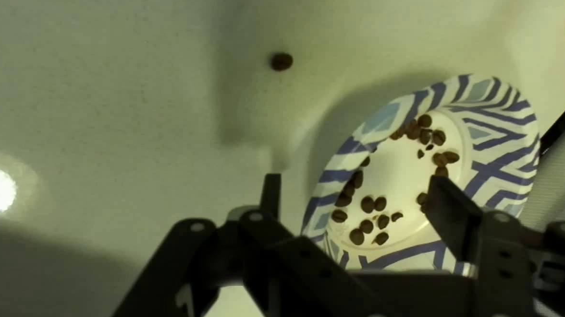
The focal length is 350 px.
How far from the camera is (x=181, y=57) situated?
14.0cm

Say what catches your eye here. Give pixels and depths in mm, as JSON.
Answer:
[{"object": "loose bean", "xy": [281, 62], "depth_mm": 153}, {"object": "bowl", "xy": [500, 143], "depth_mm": 200}]

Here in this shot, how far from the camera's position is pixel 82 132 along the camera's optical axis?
139 mm

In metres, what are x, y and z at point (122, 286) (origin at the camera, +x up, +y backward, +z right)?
(-0.065, -0.180, -0.080)

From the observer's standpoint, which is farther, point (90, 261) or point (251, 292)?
point (90, 261)

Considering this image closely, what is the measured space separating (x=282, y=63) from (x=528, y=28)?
0.494 ft

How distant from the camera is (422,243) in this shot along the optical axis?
0.234 metres

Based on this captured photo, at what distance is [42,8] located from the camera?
0.118m

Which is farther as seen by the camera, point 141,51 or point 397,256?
point 397,256

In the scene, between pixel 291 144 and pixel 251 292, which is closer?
pixel 251 292

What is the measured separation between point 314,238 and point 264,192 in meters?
0.037

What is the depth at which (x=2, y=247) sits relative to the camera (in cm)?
14.9

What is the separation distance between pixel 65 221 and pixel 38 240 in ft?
0.044

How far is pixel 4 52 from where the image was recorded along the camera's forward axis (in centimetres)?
12.0

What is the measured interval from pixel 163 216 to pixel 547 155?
0.966ft

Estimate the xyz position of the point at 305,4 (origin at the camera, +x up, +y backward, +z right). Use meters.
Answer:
(0.065, -0.147, 0.010)

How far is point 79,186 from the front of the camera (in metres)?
0.149

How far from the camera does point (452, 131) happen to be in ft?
0.686
